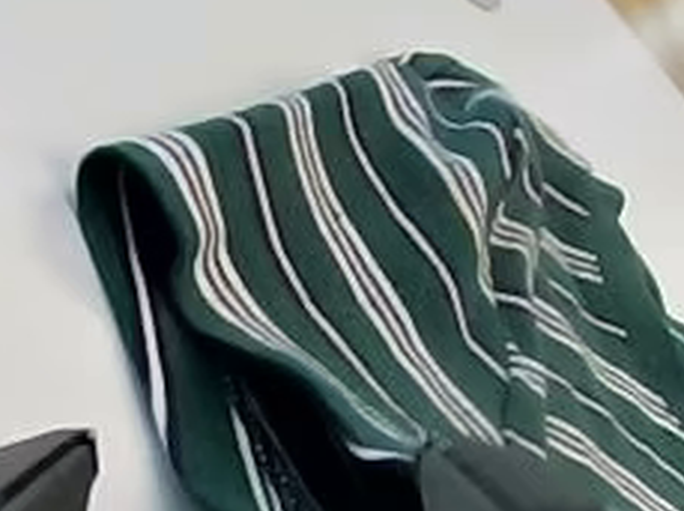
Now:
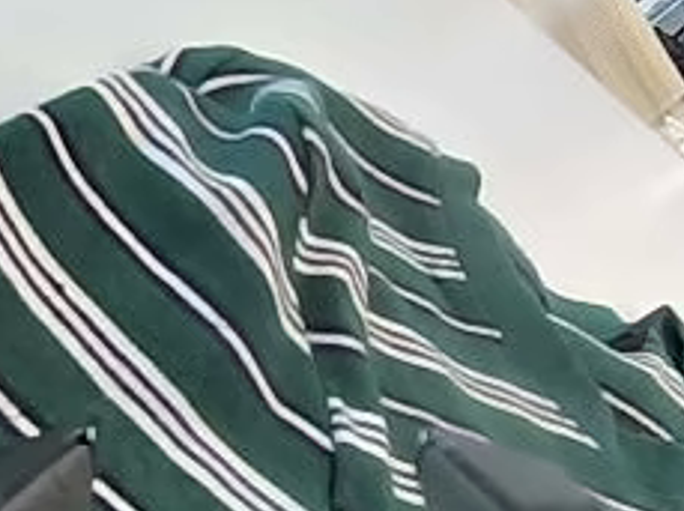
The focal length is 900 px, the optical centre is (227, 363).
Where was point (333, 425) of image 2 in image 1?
[509, 363]
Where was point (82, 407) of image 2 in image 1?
[344, 308]
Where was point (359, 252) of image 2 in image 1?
[535, 238]
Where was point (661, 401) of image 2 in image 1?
out of view
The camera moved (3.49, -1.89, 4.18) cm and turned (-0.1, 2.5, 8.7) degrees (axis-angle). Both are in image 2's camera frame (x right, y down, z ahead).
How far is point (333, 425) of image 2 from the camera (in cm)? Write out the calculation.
Match in image 1: (509, 363)
Lens distortion: small
Without the rotation = (509, 363) rotated by (0.1, -2.5, -8.7) degrees = (463, 322)
Disparity in x = 463 - 333 = 130 px
Pixels from centre = 463 - 227 = 236 px
Depth = (focal length · move right - pixels from centre · move ahead) / disparity = (900 · 3.49 - 236 · 4.18) / 130 = (3141 - 986.48) / 130 = 2154.52 / 130 = 16.6 cm
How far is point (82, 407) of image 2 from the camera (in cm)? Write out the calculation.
Match in image 1: (344, 308)
Lens distortion: small
Without the rotation = (344, 308) rotated by (0.1, -2.5, -8.7) degrees = (295, 293)
Disparity in x = 295 - 82 = 213 px
Pixels from centre = 295 - 227 = 68 px
Depth = (focal length · move right - pixels from centre · move ahead) / disparity = (900 · 3.49 - 68 · 4.18) / 213 = (3141 - 284.24) / 213 = 2856.76 / 213 = 13.4 cm
